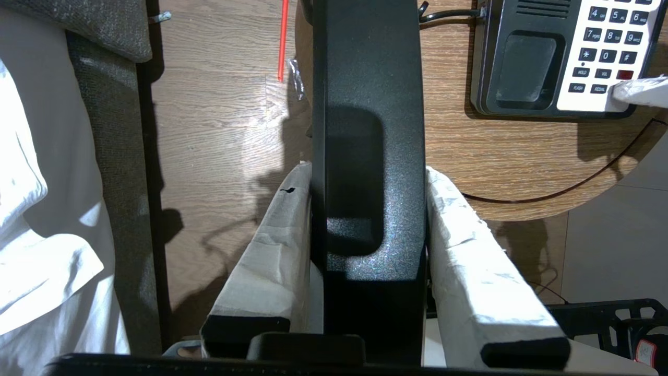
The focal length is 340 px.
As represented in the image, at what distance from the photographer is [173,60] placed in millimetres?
802

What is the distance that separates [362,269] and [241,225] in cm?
82.2

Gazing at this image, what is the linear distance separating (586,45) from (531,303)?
12.13 inches

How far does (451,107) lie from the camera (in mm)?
299

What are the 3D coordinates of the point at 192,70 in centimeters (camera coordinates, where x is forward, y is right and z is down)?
(81.2, -34.2, -29.9)

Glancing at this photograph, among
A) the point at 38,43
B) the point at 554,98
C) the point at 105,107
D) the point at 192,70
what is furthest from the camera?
the point at 192,70

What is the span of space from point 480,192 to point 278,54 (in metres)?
0.696

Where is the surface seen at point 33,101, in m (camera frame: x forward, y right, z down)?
(0.375, -0.338, -0.105)

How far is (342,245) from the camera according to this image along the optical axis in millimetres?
90

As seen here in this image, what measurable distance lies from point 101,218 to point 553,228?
1.170m

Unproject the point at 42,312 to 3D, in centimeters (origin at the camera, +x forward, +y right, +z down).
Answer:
(32.2, -28.2, 11.5)

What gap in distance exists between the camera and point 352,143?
0.306 ft

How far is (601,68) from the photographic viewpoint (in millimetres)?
276

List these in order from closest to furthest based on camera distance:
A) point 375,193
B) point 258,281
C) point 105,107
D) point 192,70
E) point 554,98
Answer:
point 258,281 < point 375,193 < point 554,98 < point 105,107 < point 192,70

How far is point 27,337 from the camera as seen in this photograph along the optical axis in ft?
1.161

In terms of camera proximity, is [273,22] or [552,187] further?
[273,22]

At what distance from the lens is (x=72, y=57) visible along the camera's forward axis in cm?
47.3

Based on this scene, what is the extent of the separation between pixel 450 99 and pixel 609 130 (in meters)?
0.173

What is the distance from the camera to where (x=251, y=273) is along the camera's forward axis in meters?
0.065

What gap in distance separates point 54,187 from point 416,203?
47.1 cm

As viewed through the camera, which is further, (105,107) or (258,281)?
(105,107)

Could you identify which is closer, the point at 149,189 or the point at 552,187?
the point at 552,187

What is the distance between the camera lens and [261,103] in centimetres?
84.8
